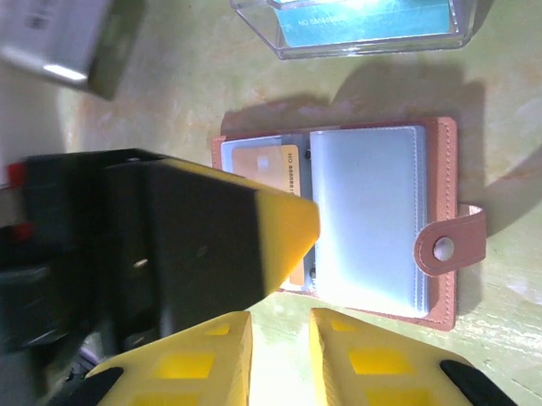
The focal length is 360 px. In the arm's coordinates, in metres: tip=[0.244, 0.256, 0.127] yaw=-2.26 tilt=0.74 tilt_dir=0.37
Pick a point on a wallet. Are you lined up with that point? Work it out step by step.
Wallet: at (367, 215)
Where the gripper would land if it went straight down: (409, 244)
Error right in the picture ≈ -0.020 m
Error up in the picture ≈ 0.013 m
Picture right, in the arm's axes = (cos(yaw), sin(yaw)) = (cos(-2.26), sin(-2.26)) = (-0.636, -0.772)
Picture up, in the arm's axes = (-sin(yaw), cos(yaw)) = (0.772, -0.636)
Move = error right × picture right + error up × picture up = -0.020 × (-0.636, -0.772) + 0.013 × (0.772, -0.636) = (0.023, 0.007) m
Target = tip + move = (0.244, 0.256) + (0.023, 0.007) = (0.267, 0.263) m
Distance to move = √(0.023² + 0.007²) = 0.024 m
Lined up (within 0.02 m)? 0.024 ≥ 0.02, so no
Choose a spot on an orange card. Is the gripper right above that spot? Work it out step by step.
Orange card: at (263, 162)
Where the gripper would land if it went straight down: (409, 244)
Error right in the picture ≈ -0.088 m
Error up in the picture ≈ 0.040 m
Picture right, in the arm's axes = (cos(yaw), sin(yaw)) = (cos(-2.26), sin(-2.26)) = (-0.636, -0.772)
Picture up, in the arm's axes = (-sin(yaw), cos(yaw)) = (0.772, -0.636)
Move = error right × picture right + error up × picture up = -0.088 × (-0.636, -0.772) + 0.040 × (0.772, -0.636) = (0.087, 0.042) m
Target = tip + move = (0.244, 0.256) + (0.087, 0.042) = (0.331, 0.298) m
Distance to move = √(0.087² + 0.042²) = 0.097 m
Lined up (within 0.02 m)? 0.097 ≥ 0.02, so no
